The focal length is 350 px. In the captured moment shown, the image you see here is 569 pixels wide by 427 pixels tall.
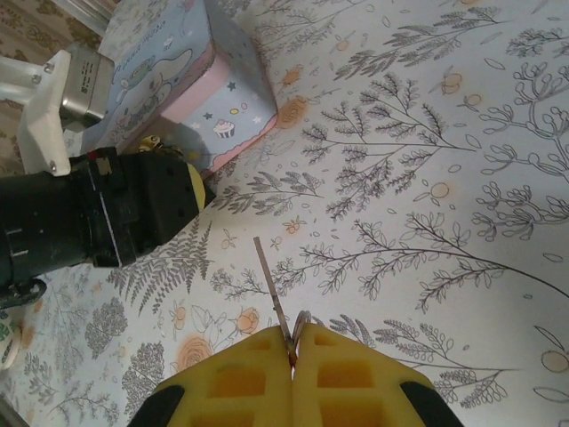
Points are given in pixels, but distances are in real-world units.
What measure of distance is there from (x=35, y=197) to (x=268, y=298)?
0.472ft

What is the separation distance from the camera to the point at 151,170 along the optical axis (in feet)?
0.71

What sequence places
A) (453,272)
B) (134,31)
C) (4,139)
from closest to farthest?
1. (453,272)
2. (134,31)
3. (4,139)

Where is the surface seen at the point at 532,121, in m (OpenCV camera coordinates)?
(0.121, -0.045, 0.169)

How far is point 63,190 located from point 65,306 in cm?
28.2

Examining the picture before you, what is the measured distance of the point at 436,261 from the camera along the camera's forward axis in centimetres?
17.4

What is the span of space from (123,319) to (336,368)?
1.005ft

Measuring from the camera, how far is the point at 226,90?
0.24 metres

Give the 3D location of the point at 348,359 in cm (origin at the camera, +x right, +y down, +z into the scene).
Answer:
(1.3, 3.0, 7.2)

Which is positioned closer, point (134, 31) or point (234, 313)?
point (234, 313)

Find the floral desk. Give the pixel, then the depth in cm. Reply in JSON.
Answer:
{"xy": [427, 160], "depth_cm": 19.5}

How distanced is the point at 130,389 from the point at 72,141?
1.535ft

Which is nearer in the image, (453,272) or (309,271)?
(453,272)

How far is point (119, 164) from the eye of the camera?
193 mm

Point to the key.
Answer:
(269, 277)

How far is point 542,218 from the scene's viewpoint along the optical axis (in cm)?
15.3

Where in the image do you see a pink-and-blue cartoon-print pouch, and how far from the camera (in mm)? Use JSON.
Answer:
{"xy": [213, 80], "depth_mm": 230}

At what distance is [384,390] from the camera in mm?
61

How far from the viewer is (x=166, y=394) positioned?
61 millimetres

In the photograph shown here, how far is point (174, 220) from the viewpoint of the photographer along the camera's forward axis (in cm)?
22.6
